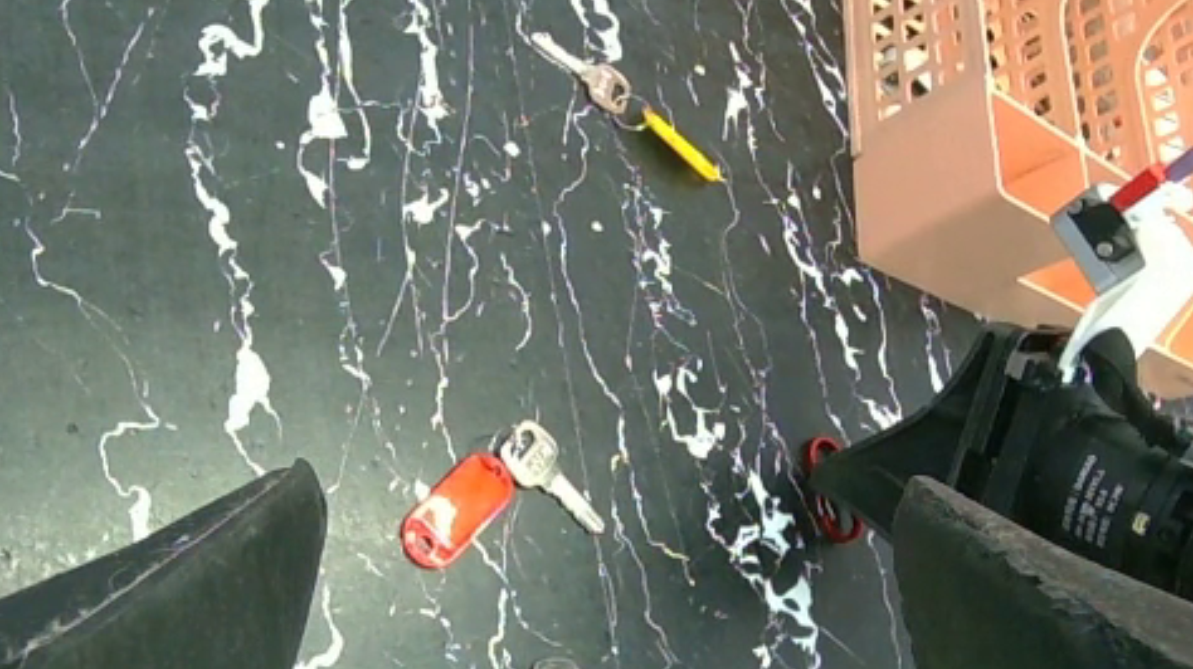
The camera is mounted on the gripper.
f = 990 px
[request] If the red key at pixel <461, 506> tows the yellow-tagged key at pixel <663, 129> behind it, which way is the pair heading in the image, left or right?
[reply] left
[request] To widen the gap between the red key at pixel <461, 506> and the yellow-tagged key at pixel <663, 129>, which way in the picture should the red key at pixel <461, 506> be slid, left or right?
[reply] left
